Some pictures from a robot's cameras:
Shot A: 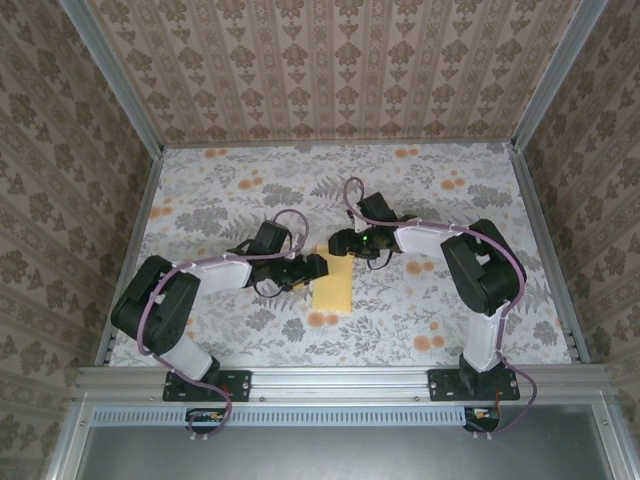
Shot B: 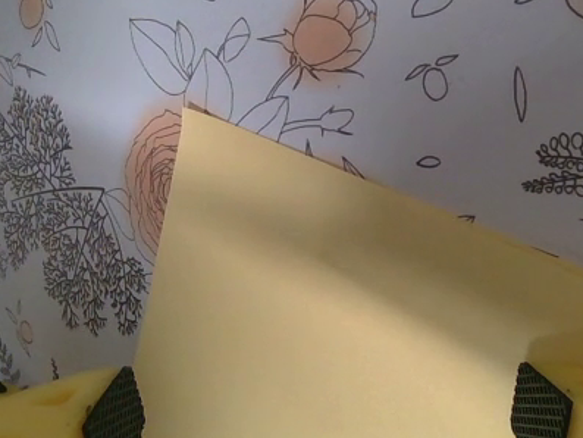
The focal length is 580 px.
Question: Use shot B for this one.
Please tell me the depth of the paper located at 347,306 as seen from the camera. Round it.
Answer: 4 inches.

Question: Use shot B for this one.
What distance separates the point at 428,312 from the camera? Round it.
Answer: 4 inches.

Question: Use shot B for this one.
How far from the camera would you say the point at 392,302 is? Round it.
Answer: 4 inches.

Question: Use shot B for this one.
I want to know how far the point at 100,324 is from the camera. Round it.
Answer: 7 inches.

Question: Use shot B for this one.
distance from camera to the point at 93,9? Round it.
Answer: 6 inches.

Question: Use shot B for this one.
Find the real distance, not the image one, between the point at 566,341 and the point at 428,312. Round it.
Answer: 1 inch.

